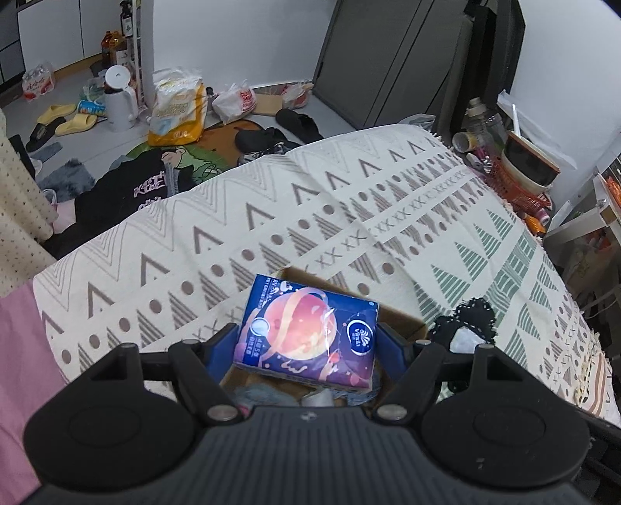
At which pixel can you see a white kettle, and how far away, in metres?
(118, 97), 0.863 metres

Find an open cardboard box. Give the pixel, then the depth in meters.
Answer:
(404,323), 0.260 meters

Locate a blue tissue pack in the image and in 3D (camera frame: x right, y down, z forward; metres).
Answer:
(309, 334), at (0.001, 0.036, 0.135)

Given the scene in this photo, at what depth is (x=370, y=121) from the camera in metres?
1.30

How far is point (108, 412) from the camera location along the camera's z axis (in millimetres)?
50

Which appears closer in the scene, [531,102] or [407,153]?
[407,153]

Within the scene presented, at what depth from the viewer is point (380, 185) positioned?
1.565 feet

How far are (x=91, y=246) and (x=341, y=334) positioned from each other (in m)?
0.35

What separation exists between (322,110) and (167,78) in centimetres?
82.2

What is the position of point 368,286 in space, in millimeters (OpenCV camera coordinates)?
(79, 36, 371)

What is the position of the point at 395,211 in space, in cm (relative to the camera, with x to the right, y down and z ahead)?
(14.5, -7.9, 46.0)

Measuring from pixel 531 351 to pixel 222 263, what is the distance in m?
0.50

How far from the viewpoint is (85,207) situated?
2.355ft

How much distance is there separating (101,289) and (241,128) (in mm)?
1059

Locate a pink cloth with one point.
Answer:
(19, 369)

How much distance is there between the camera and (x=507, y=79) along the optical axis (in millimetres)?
657

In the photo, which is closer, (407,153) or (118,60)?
(407,153)

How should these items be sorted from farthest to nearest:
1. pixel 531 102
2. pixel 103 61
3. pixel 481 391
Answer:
1. pixel 103 61
2. pixel 531 102
3. pixel 481 391

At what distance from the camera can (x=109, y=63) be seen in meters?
1.22

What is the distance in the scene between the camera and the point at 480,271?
1.410 ft

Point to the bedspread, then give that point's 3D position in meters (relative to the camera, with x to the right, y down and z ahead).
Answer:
(349, 210), at (0.065, -0.075, 0.437)

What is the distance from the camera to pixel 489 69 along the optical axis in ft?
1.63
